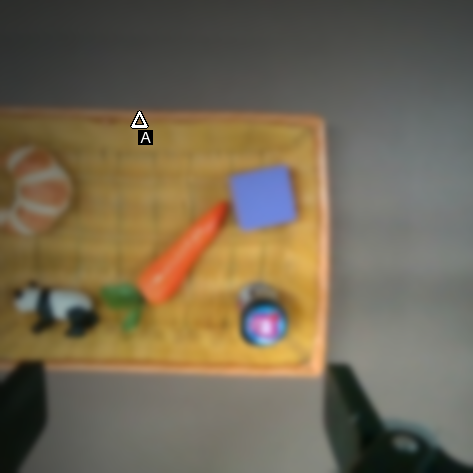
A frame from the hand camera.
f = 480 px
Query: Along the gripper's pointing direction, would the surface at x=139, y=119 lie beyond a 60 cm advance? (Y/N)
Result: N.
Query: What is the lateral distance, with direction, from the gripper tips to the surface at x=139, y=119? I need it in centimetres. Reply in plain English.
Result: 6.9 cm to the left to line up with the surface at x=139, y=119.
